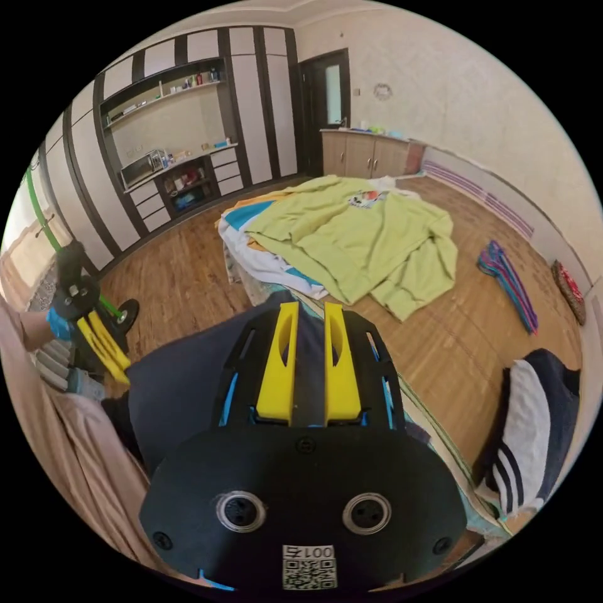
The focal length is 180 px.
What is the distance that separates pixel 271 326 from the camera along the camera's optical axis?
9.5cm

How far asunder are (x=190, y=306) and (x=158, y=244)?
5.060 feet

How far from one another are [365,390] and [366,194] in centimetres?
72.2

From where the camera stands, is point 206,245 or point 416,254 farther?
point 206,245

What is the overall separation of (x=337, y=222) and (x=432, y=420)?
0.537 m

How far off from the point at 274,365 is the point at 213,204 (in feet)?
9.915

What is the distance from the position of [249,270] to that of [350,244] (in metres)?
0.287

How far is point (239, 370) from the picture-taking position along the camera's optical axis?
2.83 inches

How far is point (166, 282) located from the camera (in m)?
1.332

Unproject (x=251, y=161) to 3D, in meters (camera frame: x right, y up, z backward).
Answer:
(-0.800, 2.202, -2.085)

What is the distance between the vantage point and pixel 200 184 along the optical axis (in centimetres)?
198.3

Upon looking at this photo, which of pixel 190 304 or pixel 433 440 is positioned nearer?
pixel 433 440

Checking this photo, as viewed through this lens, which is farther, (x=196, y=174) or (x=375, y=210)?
(x=196, y=174)

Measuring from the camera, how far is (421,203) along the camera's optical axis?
1.612ft

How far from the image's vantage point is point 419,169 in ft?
4.136

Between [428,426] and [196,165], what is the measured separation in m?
3.305

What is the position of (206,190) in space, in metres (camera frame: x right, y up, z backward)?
(-1.504, 1.778, -2.123)

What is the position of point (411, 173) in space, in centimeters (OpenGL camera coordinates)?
(105.5, 130.2, -124.3)

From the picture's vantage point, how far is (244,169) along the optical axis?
83.79 inches

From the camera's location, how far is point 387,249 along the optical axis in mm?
424

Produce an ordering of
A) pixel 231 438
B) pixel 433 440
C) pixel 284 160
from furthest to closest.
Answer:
pixel 284 160
pixel 433 440
pixel 231 438

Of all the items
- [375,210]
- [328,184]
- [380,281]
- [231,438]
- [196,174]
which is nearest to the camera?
[231,438]

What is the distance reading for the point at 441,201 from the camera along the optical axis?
0.831 m
